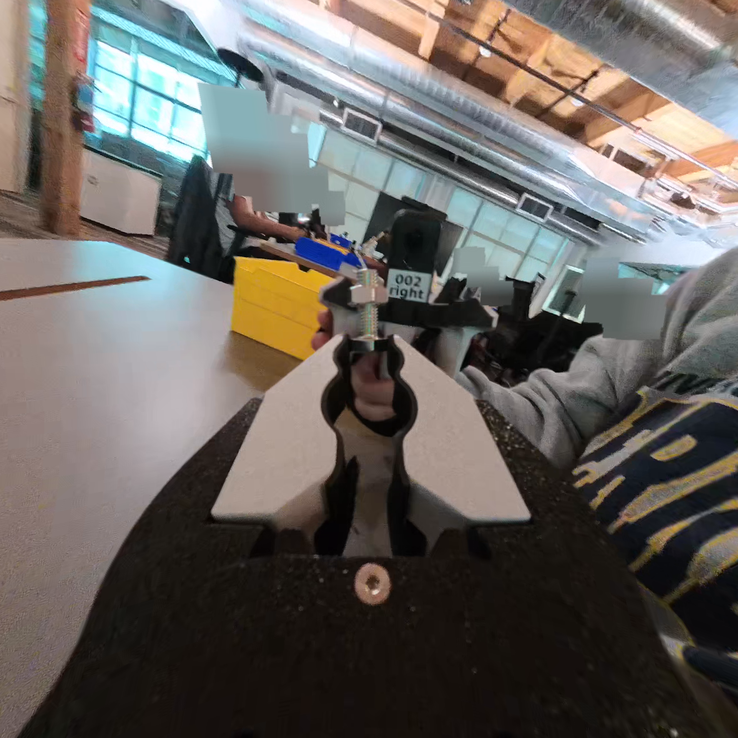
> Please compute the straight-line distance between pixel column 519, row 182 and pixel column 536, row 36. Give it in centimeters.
I'd say 191.0 cm.
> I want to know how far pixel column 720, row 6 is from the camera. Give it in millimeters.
It's roughly 2192 mm from the lens.
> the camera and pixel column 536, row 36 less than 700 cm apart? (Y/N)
Y
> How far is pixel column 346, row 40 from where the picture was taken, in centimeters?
356.3 cm from the camera.
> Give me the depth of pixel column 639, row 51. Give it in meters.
2.023 m from the camera.
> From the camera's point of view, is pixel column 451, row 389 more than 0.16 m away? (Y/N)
N
